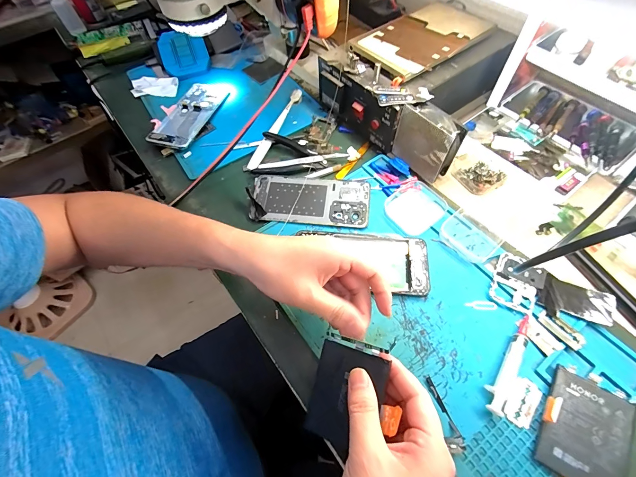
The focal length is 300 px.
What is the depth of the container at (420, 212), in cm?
39.0
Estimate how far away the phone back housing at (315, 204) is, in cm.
40.7
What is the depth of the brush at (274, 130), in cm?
48.1
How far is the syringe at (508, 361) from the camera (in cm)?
29.0
